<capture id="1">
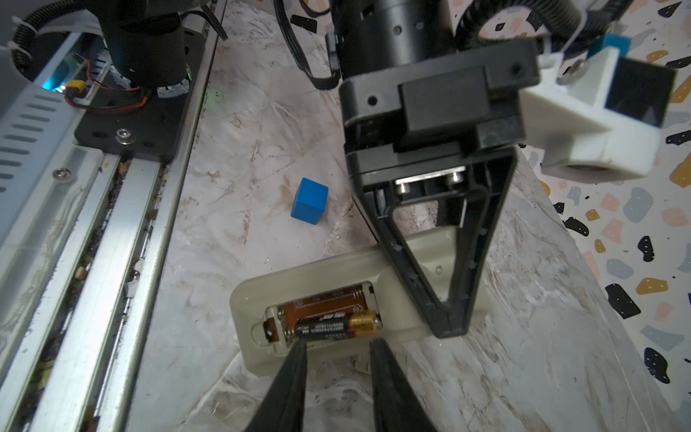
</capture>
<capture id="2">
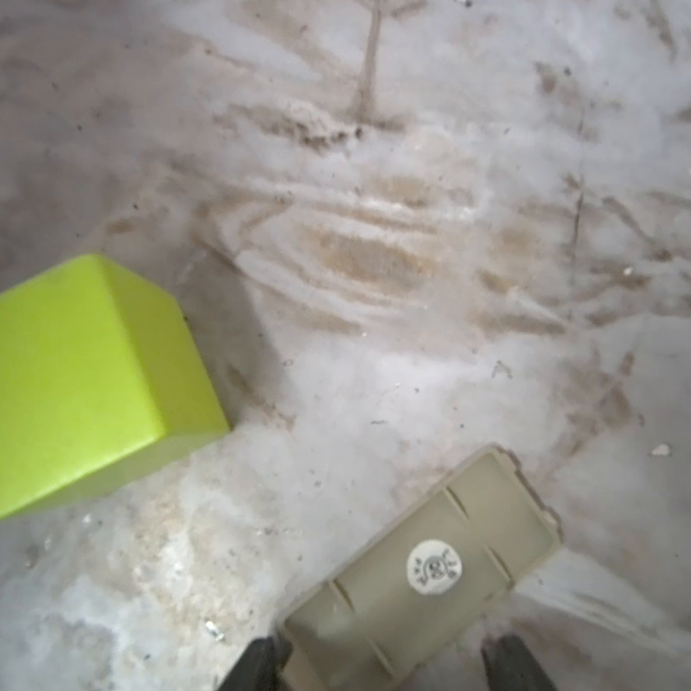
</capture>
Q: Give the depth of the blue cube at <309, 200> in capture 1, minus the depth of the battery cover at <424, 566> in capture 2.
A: 14.4 cm
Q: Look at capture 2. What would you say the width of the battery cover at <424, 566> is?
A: 2.5 cm
